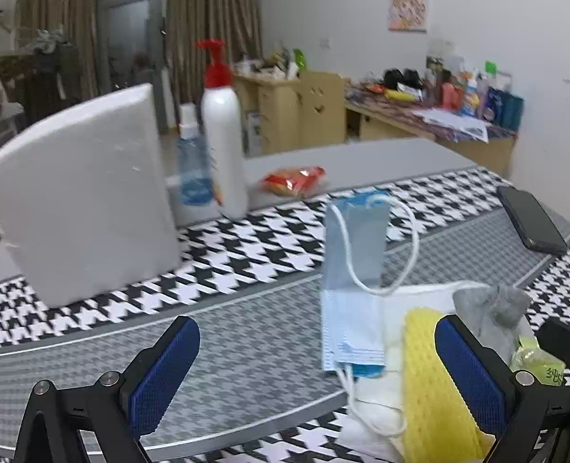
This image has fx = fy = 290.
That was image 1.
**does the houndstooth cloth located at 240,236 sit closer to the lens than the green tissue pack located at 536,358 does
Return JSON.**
{"value": false}

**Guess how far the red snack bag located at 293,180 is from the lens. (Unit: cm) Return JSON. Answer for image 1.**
{"value_cm": 35.6}

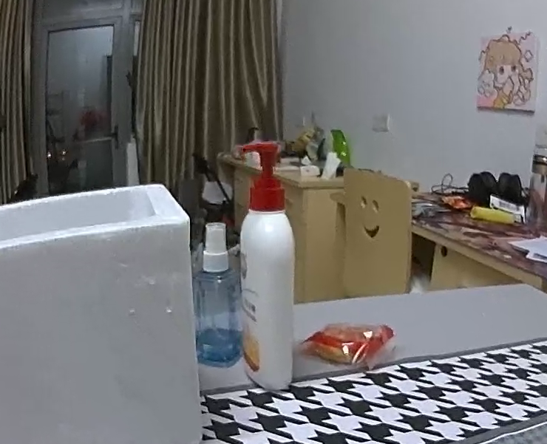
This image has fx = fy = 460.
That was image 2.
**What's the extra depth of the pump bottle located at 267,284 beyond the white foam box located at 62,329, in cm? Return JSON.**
{"value_cm": 10.6}

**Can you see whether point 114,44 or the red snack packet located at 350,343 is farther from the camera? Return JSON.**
{"value": "point 114,44"}

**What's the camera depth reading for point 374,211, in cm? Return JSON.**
{"value_cm": 124.9}

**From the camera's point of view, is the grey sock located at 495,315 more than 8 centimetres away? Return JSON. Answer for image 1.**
{"value": true}

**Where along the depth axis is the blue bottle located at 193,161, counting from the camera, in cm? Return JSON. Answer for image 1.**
{"value_cm": 33.3}

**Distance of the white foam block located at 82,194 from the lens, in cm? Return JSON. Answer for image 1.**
{"value_cm": 18.2}

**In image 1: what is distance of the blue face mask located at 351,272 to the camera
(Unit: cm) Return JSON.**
{"value_cm": 17.4}

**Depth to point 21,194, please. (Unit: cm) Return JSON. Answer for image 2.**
{"value_cm": 248.2}

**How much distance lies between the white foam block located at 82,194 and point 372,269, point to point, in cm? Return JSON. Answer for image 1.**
{"value_cm": 23.6}

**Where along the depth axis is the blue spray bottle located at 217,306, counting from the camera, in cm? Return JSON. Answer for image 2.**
{"value_cm": 39.7}

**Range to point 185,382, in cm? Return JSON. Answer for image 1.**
{"value_cm": 16.9}

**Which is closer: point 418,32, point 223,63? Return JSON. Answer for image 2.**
{"value": "point 418,32"}

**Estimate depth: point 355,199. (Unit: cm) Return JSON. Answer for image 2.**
{"value_cm": 135.4}

